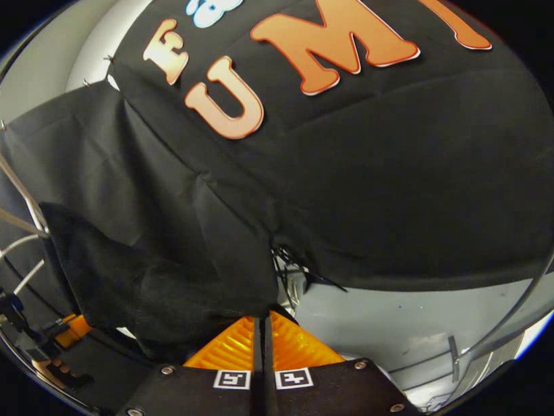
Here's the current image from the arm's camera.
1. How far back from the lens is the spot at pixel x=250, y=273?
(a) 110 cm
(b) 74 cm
a
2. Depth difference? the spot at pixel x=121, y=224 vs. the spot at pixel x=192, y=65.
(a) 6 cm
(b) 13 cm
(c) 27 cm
b
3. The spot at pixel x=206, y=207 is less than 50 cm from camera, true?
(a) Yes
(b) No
b
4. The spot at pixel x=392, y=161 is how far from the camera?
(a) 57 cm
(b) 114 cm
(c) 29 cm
a
